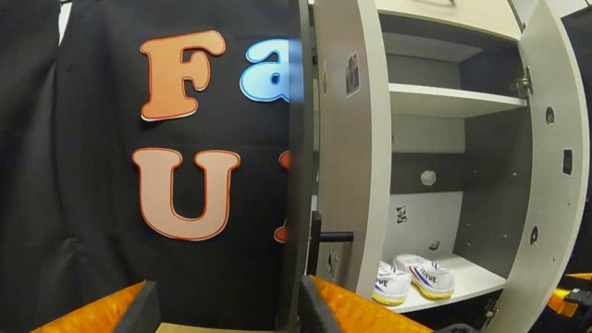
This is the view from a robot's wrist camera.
[INFO] measured depth of the spot at pixel (143, 163): 31 inches
[INFO] which farther the spot at pixel (0, 230) or the spot at pixel (104, 93): The spot at pixel (104, 93)
[INFO] proximity winner the spot at pixel (9, 188) vs the spot at pixel (173, 179): The spot at pixel (9, 188)
[INFO] dist the spot at pixel (143, 163) to the spot at pixel (9, 188): 16 inches
[INFO] depth to the spot at pixel (450, 62): 30 inches
[INFO] depth of the spot at pixel (137, 47): 31 inches
[INFO] straight-line distance the spot at pixel (173, 179) to the spot at pixel (450, 62): 36 inches
